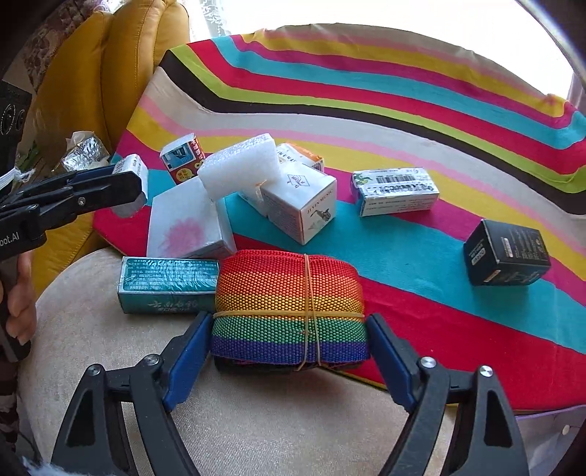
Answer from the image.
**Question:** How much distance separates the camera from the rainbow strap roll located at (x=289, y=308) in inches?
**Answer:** Roughly 3.6 in from the viewpoint.

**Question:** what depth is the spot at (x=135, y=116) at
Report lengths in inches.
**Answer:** 10.4 in.

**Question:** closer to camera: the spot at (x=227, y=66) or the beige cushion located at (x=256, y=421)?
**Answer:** The beige cushion located at (x=256, y=421), it seems.

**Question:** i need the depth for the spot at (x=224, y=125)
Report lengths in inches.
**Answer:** That's 12.5 in.

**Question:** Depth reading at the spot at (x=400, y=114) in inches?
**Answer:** The camera is 11.0 in from the spot at (x=400, y=114).

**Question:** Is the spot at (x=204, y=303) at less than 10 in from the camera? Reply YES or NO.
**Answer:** YES

